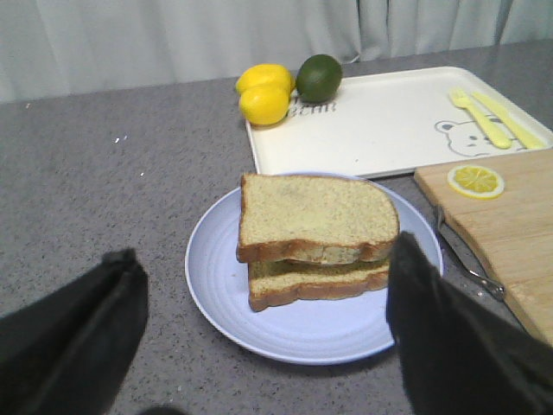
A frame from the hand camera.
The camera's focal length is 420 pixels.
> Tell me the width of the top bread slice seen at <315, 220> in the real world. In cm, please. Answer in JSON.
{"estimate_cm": 13.8}
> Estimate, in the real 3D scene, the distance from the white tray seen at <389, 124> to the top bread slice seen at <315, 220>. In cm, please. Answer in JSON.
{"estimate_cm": 29.0}
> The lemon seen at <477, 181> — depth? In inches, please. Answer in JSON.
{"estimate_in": 18.0}
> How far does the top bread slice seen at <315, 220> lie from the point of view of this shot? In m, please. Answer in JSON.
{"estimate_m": 0.365}
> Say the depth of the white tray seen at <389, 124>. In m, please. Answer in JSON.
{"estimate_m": 0.599}
